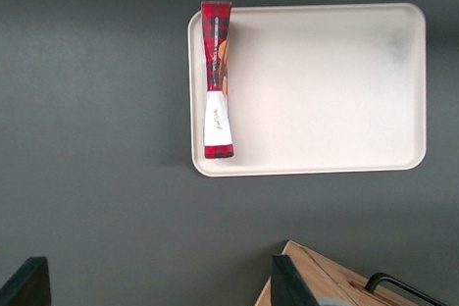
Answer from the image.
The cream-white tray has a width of 10.4 inches.
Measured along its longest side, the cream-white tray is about 14.9 inches.
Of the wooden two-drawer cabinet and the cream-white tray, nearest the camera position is the wooden two-drawer cabinet.
